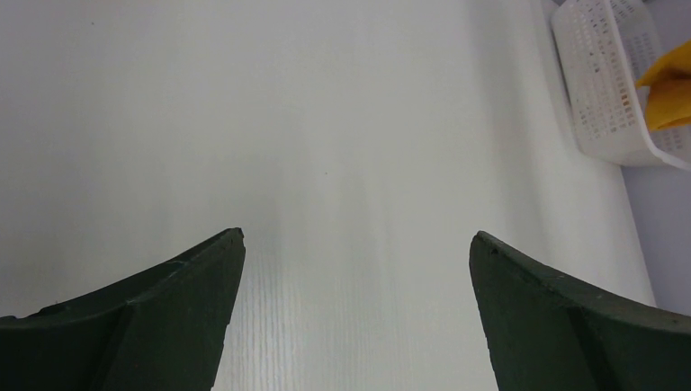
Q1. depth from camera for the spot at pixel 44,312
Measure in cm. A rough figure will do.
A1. 8 cm or so.

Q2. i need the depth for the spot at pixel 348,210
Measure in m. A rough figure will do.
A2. Approximately 0.33 m.

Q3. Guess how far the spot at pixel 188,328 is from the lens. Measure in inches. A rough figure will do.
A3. It's about 4 in away.

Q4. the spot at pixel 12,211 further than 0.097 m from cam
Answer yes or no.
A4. yes

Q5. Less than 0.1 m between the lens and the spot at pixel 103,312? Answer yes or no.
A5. yes

